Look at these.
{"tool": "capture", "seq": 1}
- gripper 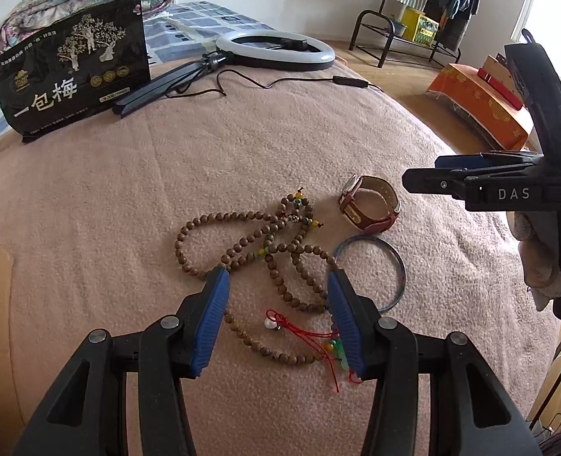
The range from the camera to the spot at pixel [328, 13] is 54.4 in.
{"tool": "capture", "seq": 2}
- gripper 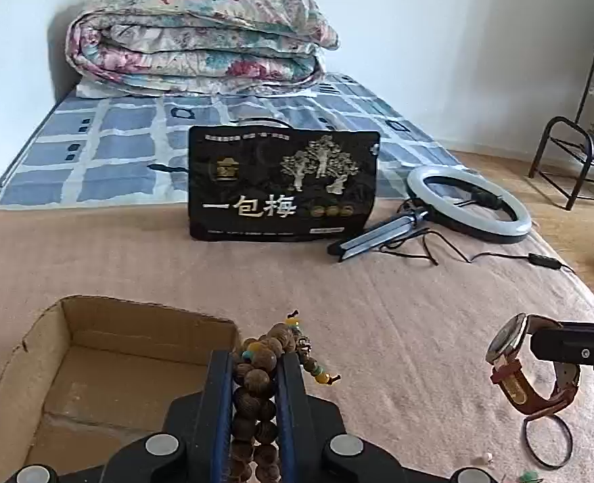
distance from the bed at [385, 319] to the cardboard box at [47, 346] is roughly 13.8 in
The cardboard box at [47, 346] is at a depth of 11.9 in.
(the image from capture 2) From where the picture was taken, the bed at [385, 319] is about 18.1 in away.
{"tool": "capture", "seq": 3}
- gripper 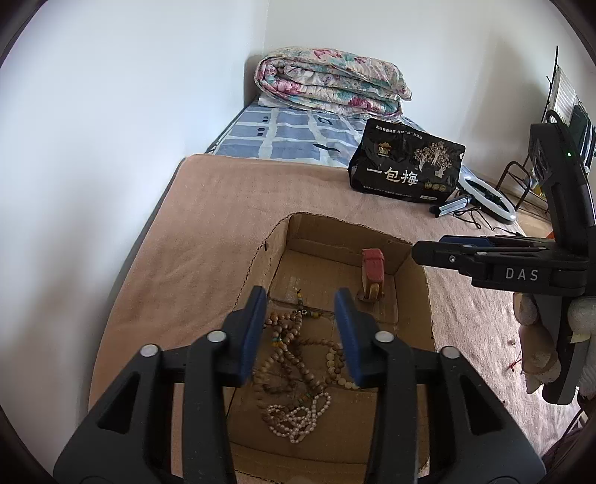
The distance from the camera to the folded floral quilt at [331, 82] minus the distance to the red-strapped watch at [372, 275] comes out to 24.6 in.
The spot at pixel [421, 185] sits 16.4 in from the camera.
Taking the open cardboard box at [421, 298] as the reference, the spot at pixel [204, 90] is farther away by 9.2 in.
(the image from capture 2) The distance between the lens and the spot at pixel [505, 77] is 72.9 in.
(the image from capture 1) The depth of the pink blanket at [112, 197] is 7.8 in.
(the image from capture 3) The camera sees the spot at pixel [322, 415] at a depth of 6.3 in.
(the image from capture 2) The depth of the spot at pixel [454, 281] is 21.4 in.
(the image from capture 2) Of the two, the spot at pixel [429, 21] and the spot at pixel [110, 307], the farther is the spot at pixel [429, 21].
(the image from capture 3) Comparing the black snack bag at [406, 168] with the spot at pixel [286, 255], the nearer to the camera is the spot at pixel [286, 255].
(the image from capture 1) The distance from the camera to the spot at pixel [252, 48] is 14.2 in.
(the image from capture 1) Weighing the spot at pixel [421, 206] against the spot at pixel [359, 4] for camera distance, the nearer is the spot at pixel [421, 206].
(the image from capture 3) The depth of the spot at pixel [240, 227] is 13.0 in.
